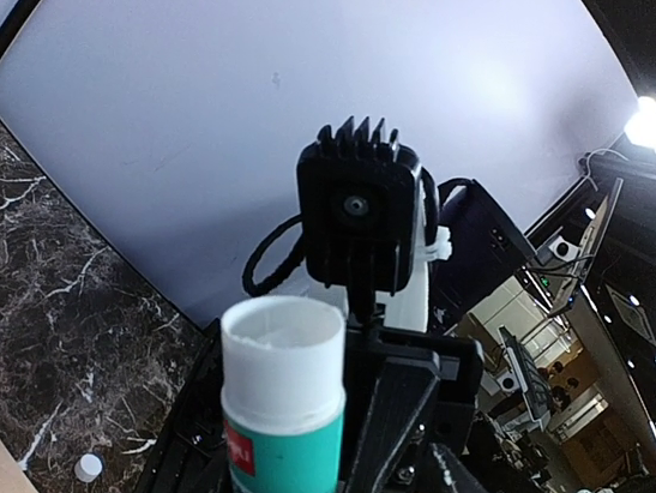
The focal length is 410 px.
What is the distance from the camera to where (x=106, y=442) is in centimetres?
37.3

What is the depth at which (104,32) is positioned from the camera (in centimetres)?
60.1

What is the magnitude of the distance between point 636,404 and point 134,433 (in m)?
6.38

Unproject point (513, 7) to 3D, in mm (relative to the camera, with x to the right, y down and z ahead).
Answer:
(329, -421, 592)

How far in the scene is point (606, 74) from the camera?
620 mm

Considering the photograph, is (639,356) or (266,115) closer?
(266,115)

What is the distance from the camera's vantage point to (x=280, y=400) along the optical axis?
0.07 m

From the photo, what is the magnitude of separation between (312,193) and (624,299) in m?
5.46

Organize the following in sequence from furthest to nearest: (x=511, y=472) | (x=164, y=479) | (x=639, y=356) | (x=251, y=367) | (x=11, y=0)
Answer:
(x=639, y=356) > (x=511, y=472) > (x=11, y=0) > (x=164, y=479) > (x=251, y=367)

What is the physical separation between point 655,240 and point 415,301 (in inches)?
171.77

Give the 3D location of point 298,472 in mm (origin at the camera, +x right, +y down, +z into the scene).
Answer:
(-6, 43, 70)

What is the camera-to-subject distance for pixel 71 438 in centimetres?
33.9

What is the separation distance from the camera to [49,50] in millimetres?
604

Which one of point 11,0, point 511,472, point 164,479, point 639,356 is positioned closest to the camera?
point 164,479

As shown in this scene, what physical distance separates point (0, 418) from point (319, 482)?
394mm

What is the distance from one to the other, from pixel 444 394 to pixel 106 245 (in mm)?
638

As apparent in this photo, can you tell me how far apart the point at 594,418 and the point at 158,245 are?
5846mm

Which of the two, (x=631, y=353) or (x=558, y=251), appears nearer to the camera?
(x=558, y=251)

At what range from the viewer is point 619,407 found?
4.38 metres

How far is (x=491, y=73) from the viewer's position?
2.069 feet

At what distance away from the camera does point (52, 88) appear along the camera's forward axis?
626 millimetres

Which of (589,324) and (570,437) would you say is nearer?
(570,437)

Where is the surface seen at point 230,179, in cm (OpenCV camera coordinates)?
(-16.6, -11.5, 68.4)
